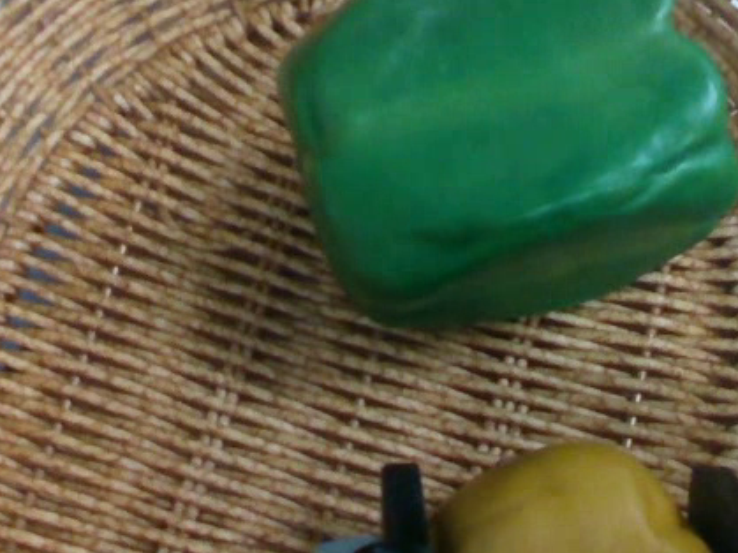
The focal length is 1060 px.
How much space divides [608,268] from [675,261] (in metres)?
0.037

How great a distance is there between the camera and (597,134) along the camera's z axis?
0.188 meters

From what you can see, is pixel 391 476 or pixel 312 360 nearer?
pixel 391 476

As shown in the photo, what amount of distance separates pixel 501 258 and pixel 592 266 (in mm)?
28

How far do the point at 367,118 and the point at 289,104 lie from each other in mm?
18

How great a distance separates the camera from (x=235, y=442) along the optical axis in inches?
9.38

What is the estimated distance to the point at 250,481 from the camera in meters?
0.236

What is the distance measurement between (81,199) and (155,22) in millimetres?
49

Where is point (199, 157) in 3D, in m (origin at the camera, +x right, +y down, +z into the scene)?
(-0.042, -0.029, 0.265)

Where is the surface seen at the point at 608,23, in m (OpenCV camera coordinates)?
(0.042, -0.045, 0.192)

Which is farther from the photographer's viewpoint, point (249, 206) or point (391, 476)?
point (249, 206)

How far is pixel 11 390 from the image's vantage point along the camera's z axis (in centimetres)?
24.4

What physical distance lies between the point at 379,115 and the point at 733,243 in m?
0.103

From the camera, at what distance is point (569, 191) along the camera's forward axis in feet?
0.614

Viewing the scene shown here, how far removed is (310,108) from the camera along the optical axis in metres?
0.196

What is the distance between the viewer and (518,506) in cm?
15.6

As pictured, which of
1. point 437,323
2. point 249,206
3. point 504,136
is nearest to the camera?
point 504,136

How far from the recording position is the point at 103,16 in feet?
0.871

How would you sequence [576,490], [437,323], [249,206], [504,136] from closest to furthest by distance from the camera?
1. [576,490]
2. [504,136]
3. [437,323]
4. [249,206]

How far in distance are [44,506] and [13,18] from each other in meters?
0.113

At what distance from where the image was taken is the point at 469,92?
0.625ft

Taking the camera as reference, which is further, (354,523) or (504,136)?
(354,523)

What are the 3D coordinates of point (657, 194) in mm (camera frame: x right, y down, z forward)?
(51, -15, 190)
